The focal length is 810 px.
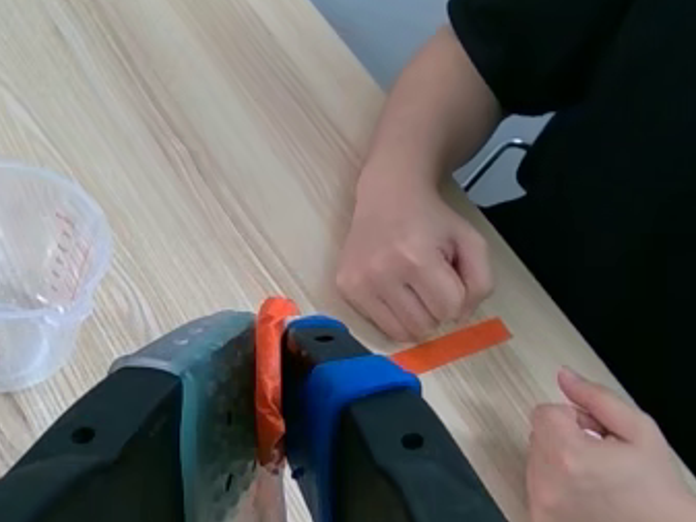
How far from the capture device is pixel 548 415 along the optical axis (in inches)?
18.46

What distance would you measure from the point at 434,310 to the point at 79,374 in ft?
0.700

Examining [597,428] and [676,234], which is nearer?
[597,428]

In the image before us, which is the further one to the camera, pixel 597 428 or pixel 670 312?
pixel 670 312

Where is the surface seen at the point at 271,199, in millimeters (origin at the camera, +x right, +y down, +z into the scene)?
(-54, -43, 582)

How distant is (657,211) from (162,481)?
1.791 ft

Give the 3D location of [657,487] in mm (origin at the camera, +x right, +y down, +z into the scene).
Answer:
(174, 127, 443)

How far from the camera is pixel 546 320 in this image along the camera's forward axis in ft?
2.005

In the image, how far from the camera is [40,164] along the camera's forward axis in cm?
52.0

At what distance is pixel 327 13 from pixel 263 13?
258 mm

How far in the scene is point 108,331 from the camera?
459mm

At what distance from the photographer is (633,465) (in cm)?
44.3

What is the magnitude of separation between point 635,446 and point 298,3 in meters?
0.510

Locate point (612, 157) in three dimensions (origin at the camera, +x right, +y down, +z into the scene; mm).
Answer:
(195, -76, 604)

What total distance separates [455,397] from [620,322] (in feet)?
0.580

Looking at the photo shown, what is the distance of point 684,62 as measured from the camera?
55.2 centimetres

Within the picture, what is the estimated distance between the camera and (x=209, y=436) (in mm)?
109

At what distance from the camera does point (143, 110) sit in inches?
23.28

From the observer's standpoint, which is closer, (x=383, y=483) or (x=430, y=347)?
(x=383, y=483)

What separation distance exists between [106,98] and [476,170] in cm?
46.6

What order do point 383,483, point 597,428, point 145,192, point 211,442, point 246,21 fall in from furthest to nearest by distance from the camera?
point 246,21 → point 145,192 → point 597,428 → point 211,442 → point 383,483

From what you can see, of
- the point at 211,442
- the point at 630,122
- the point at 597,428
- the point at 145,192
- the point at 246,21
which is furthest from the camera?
the point at 246,21

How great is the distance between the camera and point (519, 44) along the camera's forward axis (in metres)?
0.642
